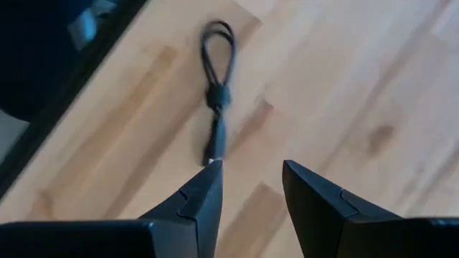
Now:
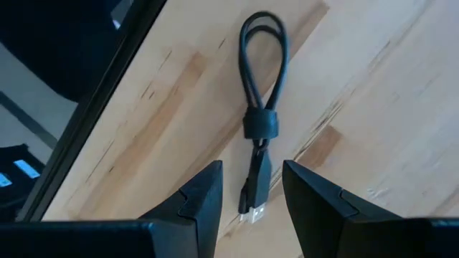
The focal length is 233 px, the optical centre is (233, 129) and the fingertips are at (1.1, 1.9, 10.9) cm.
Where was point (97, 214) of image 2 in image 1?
[68, 187]
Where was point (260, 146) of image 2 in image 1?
[219, 113]
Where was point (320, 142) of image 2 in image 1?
[258, 112]
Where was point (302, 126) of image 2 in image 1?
[246, 100]
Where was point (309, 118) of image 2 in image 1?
[250, 95]
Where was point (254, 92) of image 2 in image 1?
[213, 74]
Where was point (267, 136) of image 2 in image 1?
[223, 103]
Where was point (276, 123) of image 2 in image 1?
[229, 94]
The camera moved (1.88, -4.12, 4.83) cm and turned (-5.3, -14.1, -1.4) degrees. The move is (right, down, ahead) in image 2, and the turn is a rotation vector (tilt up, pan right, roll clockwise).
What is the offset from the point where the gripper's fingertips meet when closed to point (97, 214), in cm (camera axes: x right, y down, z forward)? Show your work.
Match in image 1: (68, 187)
Lens distortion: small
Without the rotation = (68, 187) rotated by (5.3, 14.1, 1.4) degrees = (144, 156)
Shift in y = 156 - 214 = -58 px
Pixels from centre = 156 - 129 = 27 px
Depth = (focal length · move down - pixels from centre · move ahead) / shift = (233 · (-4.12) - 27 · 4.83) / (-58) = (-959.96 - 130.41) / (-58) = -1090.37 / (-58) = 18.8 cm
Right of the camera ≈ -11.1 cm
Down from the camera ≈ 7.0 cm
Offset = (right, down, depth) - fingertips = (-11.1, 7.0, 18.8) - (1.1, 1.9, 10.9) = (-12.2, 5.1, 7.9) cm
Is that point where the fingertips would close? no
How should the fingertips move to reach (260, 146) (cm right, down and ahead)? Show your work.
Match in image 1: (219, 113)
Lens distortion: small
Without the rotation = (219, 113) rotated by (5.3, 14.1, 1.4) degrees = (278, 91)
Shift in y = 91 - 146 = -55 px
Pixels from centre = 91 - 129 = -38 px
Depth = (focal length · move down - pixels from centre · move ahead) / shift = (233 · (-4.12) - (-38) · 4.83) / (-55) = (-959.96 - (-183.54)) / (-55) = -776.42 / (-55) = 14.1 cm
Right of the camera = (x - centre x) · depth / focal length = (260 - 233) · 14.1 / 233 = 1.6 cm
Down from the camera = (y - centre y) · depth / focal length = (146 - 129) · 14.1 / 233 = 1.0 cm
Offset = (right, down, depth) - fingertips = (1.6, 1.0, 14.1) - (1.1, 1.9, 10.9) = (0.5, -0.9, 3.2) cm
Is that point where the fingertips would close? no
